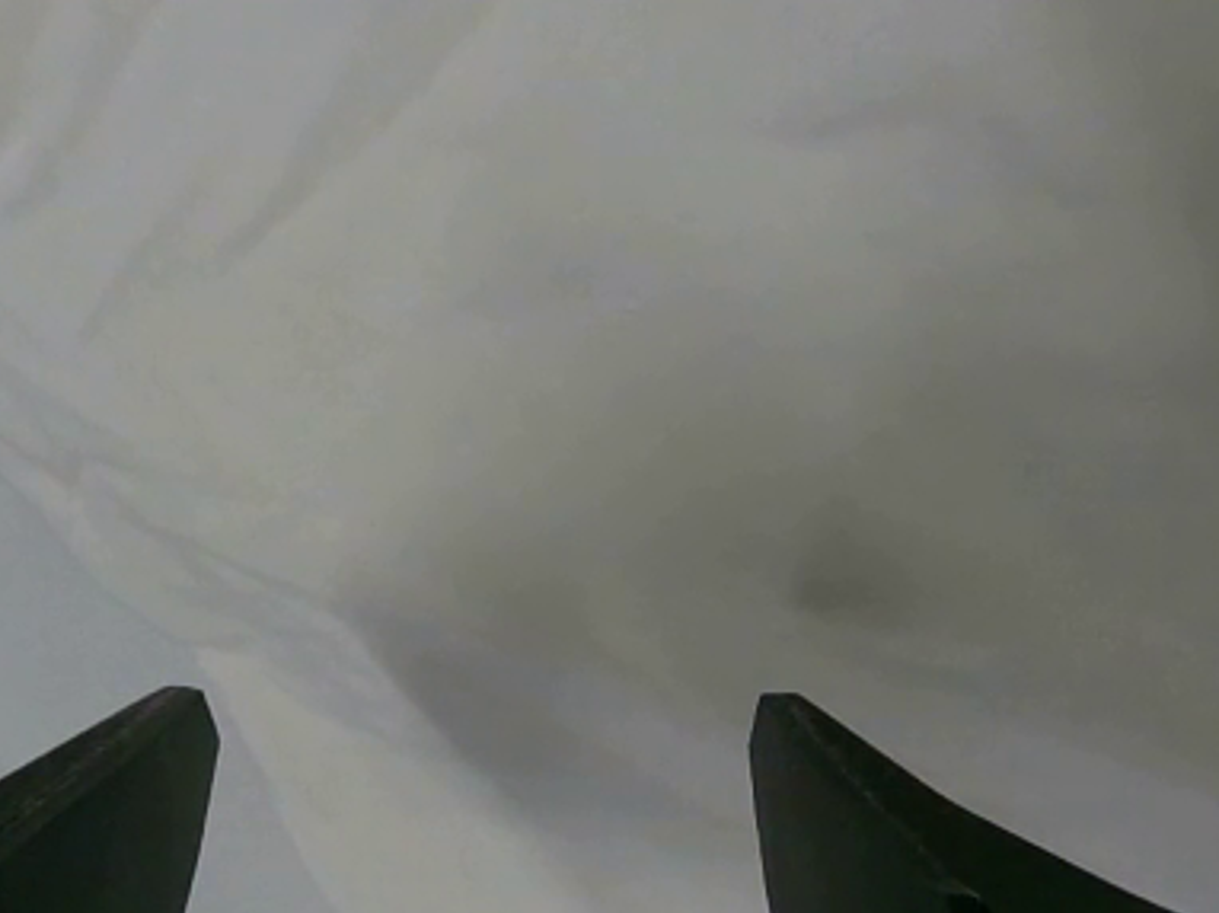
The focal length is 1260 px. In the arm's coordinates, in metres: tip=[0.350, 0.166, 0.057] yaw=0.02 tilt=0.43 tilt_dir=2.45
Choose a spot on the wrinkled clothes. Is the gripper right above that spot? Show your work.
Wrinkled clothes: at (754, 279)
Where the gripper would land: (576, 545)
Gap right in the image ≈ 0.022 m
Gap up in the image ≈ 0.044 m
Image right, in the arm's axes = (cos(yaw), sin(yaw)) = (cos(0.02), sin(0.02)) = (1.000, 0.020)
Image up, in the arm's axes = (-sin(yaw), cos(yaw)) = (-0.020, 1.000)
Move = gap right · image right + gap up · image up = 0.022 · (1.000, 0.020) + 0.044 · (-0.020, 1.000) = (0.021, 0.044) m
New position = tip + move = (0.350, 0.166) + (0.021, 0.044) = (0.371, 0.210) m
Length of the move = √(0.021² + 0.044²) = 0.049 m
Lined up (within 0.02 m)? 0.049 ≥ 0.02, so no
